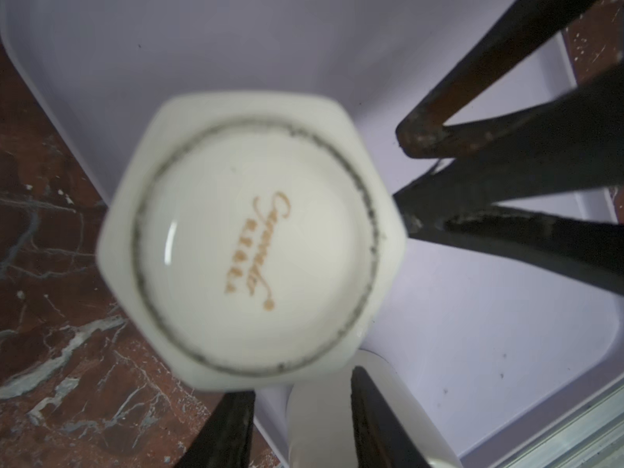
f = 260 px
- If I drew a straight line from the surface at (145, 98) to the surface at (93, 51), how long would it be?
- About 3.2 centimeters
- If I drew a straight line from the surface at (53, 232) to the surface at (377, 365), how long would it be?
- About 20.4 centimeters
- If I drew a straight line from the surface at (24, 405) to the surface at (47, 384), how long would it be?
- About 1.8 centimeters
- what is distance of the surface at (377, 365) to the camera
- About 16.6 centimeters
